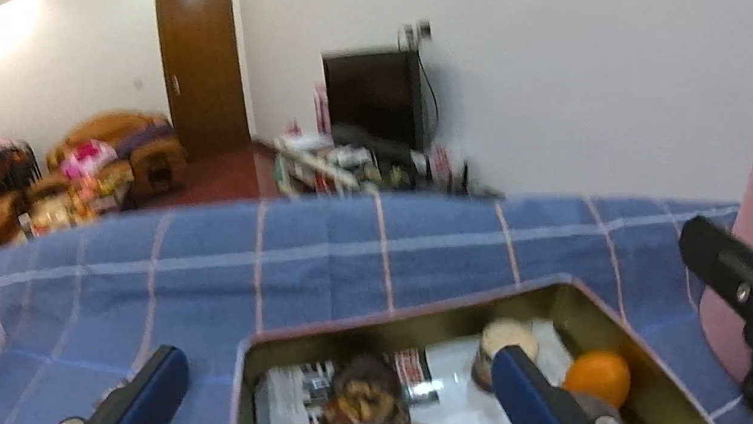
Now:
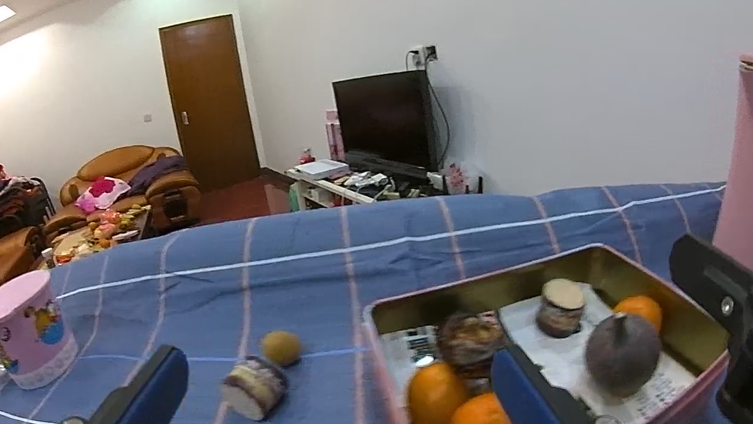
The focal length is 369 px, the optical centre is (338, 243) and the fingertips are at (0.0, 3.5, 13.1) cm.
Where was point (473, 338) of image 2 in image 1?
[354, 411]
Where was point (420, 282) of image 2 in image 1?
[335, 307]
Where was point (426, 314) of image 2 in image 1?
[333, 346]
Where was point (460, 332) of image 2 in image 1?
[342, 400]
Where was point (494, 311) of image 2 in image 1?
[418, 350]
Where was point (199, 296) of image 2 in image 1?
[107, 296]
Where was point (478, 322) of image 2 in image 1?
[362, 391]
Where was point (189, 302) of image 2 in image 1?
[100, 301]
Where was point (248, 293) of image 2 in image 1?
[153, 299]
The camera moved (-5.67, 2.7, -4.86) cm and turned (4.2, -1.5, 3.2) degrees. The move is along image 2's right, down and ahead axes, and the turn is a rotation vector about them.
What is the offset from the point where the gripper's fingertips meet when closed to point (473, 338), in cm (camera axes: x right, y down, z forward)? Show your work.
Same point in image 1: (354, 411)
Lens distortion: small
With the camera's turn undone = (354, 411) rotated by (-4.2, 1.5, -3.2) degrees = (375, 444)
Disparity in y = 444 − 338 = 106 px
Pixels from centre = 444 − 243 = 201 px
Depth = (focal length × move down − pixels from centre × move ahead) / disparity = (369 × 2.7 − 201 × (-4.86)) / 106 = (996.3 − (-976.86)) / 106 = 1973.16 / 106 = 18.6 cm
Right of the camera ≈ 7.3 cm
Down from the camera ≈ 5.1 cm
Offset = (right, down, depth) − fingertips = (7.3, 5.1, 18.6) − (0.0, 3.5, 13.1) = (7.3, 1.6, 5.5) cm
Between the fingers? no
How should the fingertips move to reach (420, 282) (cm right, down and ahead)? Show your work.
Same point in image 1: (335, 307)
Lens distortion: small
With the camera's turn undone = (335, 307) rotated by (-4.2, 1.5, -3.2) degrees = (349, 335)
Disparity in x = 349 − 420 = -71 px
Pixels from centre = 349 − 338 = 11 px
Depth = (focal length × move right − pixels from centre × move ahead) / disparity = (369 × (-5.67) − 11 × (-4.86)) / (-71) = (-2092.23 − (-53.46)) / (-71) = -2038.77 / (-71) = 28.7 cm
Right of the camera = (x − centre x) × depth / focal length = (420 − 338) × 28.7 / 369 = 6.4 cm
Down from the camera = (y − centre y) × depth / focal length = (282 − 243) × 28.7 / 369 = 3.0 cm
Offset = (right, down, depth) − fingertips = (6.4, 3.0, 28.7) − (0.0, 3.5, 13.1) = (6.4, -0.5, 15.6) cm
Between the fingers? no
